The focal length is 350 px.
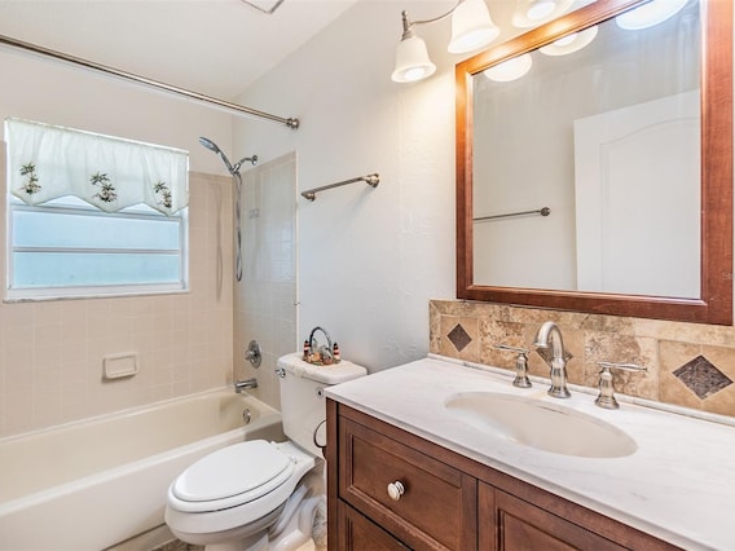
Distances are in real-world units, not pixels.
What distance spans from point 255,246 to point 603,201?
74.2 inches

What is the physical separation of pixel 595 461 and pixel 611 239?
56 centimetres

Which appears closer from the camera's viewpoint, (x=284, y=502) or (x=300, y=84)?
(x=284, y=502)

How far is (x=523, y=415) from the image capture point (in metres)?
0.92

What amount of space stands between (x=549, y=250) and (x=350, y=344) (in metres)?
0.90

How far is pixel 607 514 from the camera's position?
19.7 inches

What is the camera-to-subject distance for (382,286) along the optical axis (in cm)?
144

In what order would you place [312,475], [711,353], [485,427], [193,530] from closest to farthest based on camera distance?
[711,353] → [485,427] → [193,530] → [312,475]

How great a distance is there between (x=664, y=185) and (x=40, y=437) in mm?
2778

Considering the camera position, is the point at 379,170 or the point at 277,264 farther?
the point at 277,264

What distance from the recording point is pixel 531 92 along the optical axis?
3.49 ft

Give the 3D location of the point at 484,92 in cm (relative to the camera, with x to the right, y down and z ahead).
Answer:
(37, -58, 114)

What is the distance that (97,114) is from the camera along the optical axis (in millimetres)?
1976

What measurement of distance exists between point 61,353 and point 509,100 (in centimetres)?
247

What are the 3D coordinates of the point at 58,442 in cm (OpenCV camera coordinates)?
(-165, 89, 182)

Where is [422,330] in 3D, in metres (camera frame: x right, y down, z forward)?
(0.20, 0.20, 1.31)

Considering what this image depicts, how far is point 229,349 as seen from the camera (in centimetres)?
252

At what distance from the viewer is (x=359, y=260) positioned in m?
1.54

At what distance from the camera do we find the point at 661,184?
0.84 meters

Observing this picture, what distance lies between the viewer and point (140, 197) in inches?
83.3

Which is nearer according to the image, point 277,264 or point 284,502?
point 284,502

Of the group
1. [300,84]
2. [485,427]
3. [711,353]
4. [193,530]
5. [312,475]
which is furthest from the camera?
[300,84]

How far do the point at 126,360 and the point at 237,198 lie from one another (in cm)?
122
